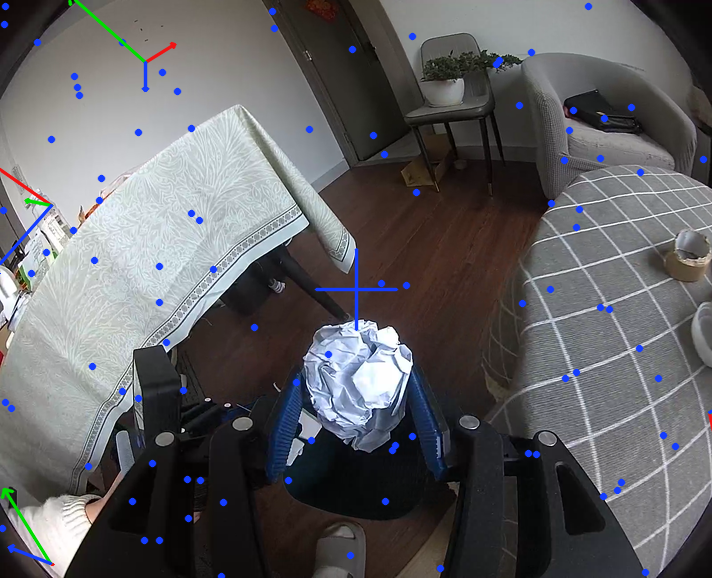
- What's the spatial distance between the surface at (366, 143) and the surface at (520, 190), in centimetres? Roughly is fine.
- 156 cm
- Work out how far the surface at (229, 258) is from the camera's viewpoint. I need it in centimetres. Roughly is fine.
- 46 cm
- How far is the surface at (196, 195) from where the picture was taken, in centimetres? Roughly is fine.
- 38 cm
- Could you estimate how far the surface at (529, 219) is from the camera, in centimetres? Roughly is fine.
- 90 cm
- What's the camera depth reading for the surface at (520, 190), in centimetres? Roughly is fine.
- 105 cm
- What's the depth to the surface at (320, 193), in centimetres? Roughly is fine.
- 197 cm
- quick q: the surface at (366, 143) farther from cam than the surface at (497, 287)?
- yes
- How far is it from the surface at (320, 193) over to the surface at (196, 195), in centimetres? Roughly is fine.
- 171 cm
